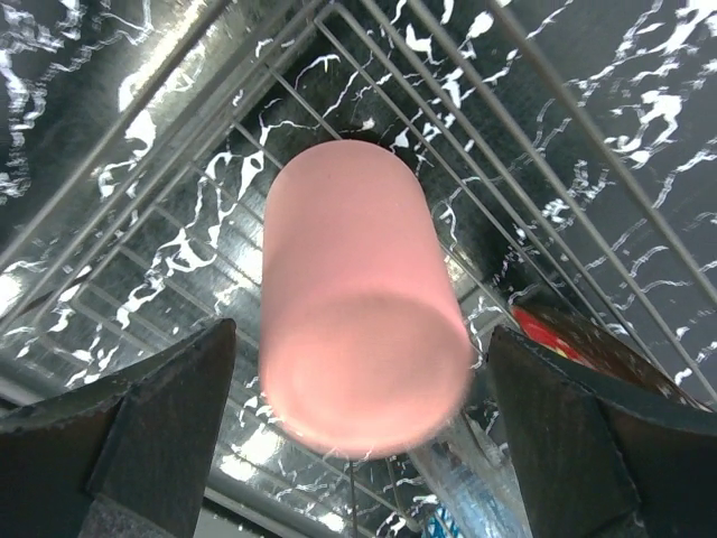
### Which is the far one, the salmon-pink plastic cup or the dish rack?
The dish rack

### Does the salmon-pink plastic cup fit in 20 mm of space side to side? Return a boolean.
False

